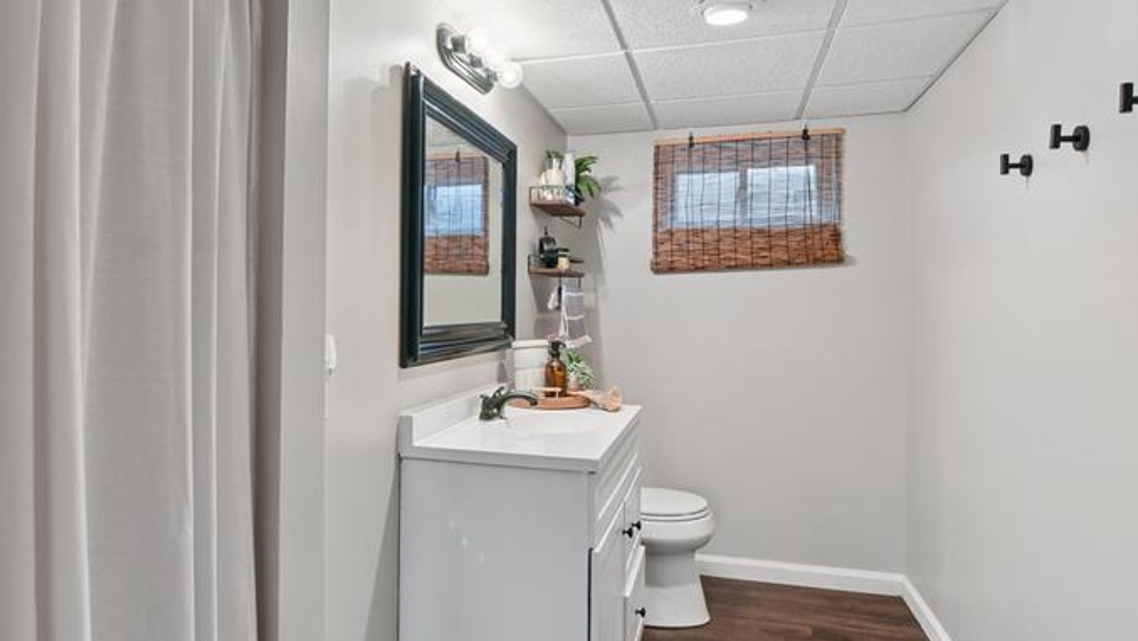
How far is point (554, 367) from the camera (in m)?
2.171
